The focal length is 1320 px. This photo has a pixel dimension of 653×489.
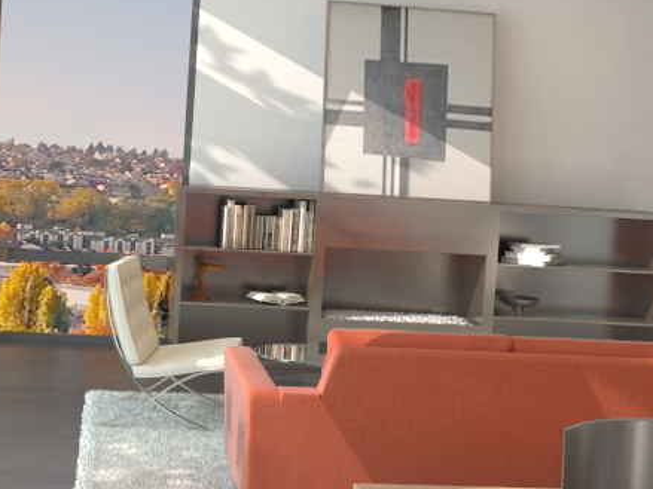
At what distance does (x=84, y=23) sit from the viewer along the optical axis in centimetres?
907

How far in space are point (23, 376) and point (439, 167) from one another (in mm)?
3183

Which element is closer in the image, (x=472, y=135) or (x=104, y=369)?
(x=104, y=369)

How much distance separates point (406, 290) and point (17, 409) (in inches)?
116

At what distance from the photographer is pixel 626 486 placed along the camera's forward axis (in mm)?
2678

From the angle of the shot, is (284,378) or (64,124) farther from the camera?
(64,124)

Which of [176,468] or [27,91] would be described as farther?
[27,91]

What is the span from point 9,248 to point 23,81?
116 cm

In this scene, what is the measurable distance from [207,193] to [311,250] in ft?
2.84

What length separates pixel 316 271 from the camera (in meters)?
8.70

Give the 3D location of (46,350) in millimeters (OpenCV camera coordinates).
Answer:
(-1872, 706, 8823)

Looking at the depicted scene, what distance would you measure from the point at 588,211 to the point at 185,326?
2.87 m

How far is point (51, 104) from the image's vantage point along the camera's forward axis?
29.8 feet

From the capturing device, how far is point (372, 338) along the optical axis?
15.1 feet

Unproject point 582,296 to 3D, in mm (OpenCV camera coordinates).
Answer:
(1848, 375, 9566)

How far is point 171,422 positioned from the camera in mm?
6660

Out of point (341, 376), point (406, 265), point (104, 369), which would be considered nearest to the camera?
point (341, 376)

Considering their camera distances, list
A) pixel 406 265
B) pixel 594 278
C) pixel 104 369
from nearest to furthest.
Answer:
pixel 104 369, pixel 406 265, pixel 594 278

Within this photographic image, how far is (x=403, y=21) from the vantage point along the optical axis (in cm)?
919

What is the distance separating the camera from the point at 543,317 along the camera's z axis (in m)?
9.08

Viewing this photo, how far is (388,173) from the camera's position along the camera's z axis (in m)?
9.07

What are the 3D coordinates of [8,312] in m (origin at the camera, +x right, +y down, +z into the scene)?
(-2.21, 0.48, 9.15)

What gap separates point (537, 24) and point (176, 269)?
3192mm
